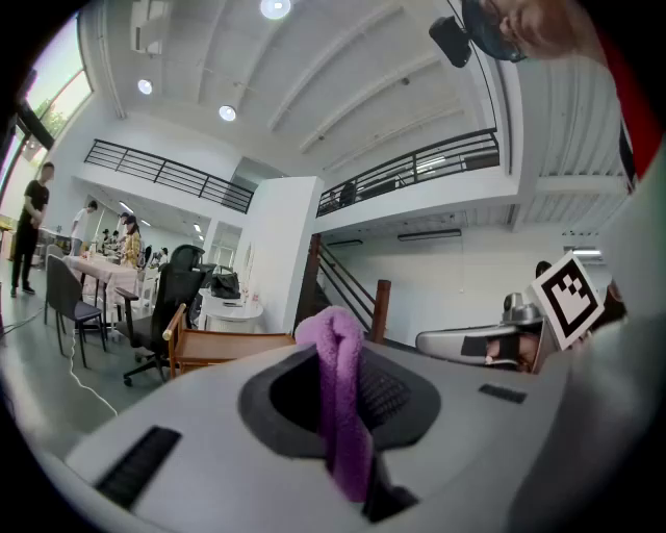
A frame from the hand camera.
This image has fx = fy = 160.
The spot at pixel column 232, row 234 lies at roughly 4.15 m from the camera.
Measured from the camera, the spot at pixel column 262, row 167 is 4.23 m away.
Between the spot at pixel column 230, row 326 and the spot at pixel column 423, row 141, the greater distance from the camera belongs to the spot at pixel column 423, row 141.
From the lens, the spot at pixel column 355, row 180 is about 3.12 m away.
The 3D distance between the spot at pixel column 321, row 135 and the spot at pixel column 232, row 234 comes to 3.93 m.
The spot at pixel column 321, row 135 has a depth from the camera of 3.80 m.
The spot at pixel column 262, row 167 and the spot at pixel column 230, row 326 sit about 5.16 m from each other.
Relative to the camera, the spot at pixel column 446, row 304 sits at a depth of 2.36 m.
